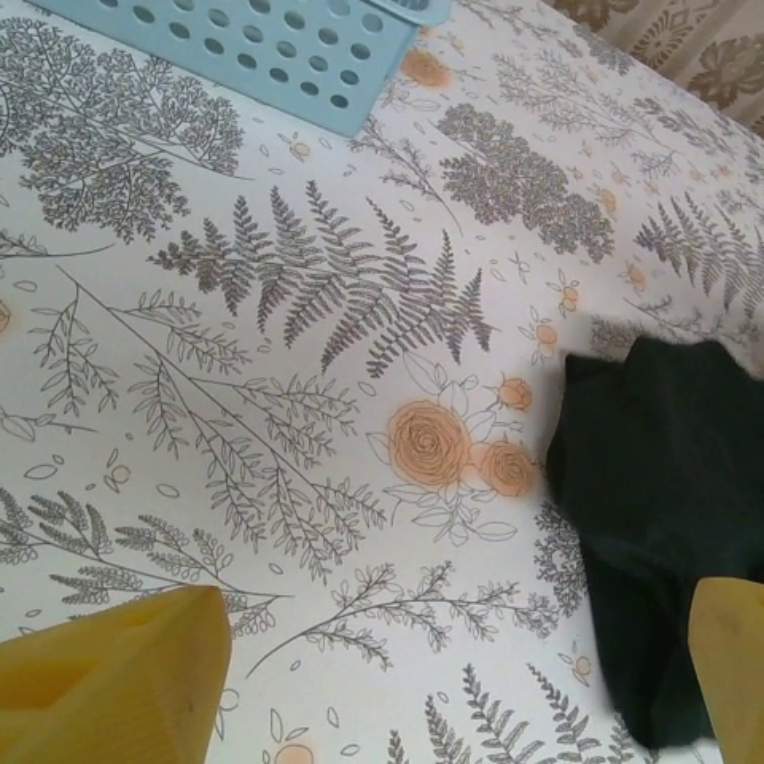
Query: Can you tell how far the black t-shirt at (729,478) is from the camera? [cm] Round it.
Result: About 26 cm
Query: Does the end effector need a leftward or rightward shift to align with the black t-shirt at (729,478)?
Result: Right
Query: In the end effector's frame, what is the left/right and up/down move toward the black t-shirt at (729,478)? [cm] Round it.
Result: 12 cm right / 8 cm down
